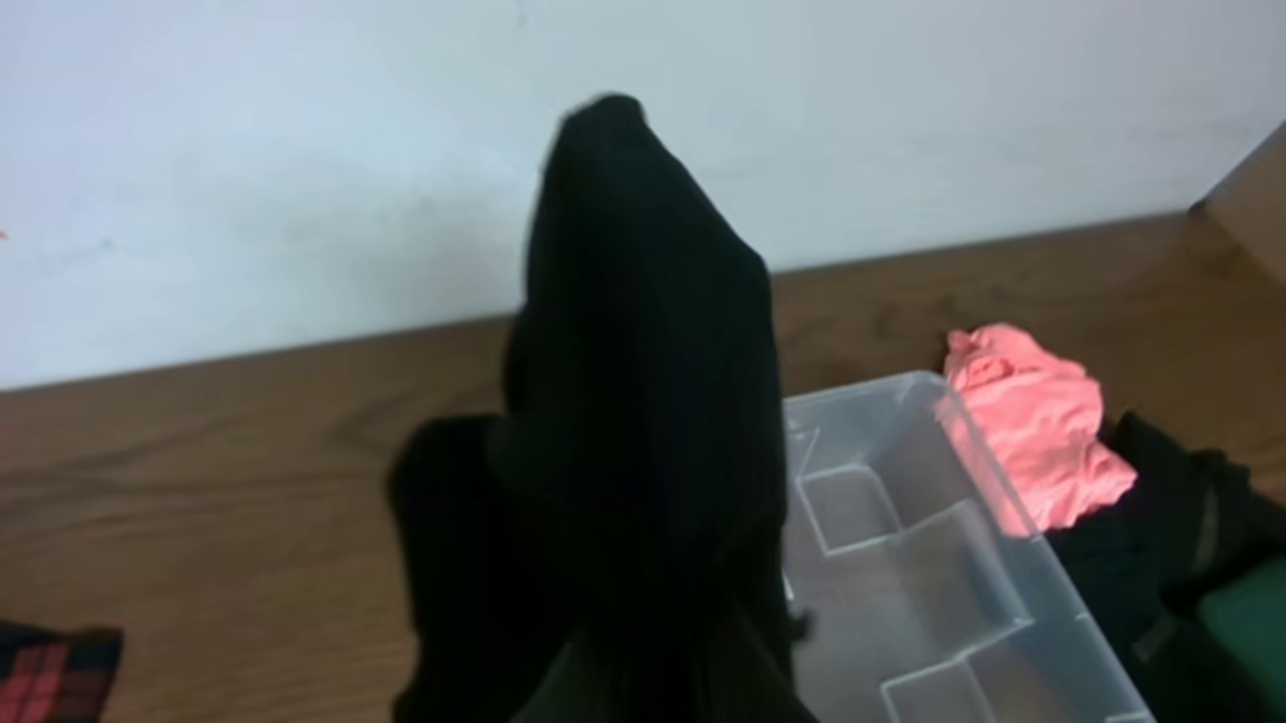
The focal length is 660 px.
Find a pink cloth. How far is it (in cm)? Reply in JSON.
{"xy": [1033, 400], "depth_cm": 59.1}
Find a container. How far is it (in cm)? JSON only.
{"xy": [953, 633], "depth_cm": 49.8}
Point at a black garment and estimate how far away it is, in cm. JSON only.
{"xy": [639, 551], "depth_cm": 9.5}
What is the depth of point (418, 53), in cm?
41.8
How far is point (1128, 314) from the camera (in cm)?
73.9
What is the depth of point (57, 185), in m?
0.423
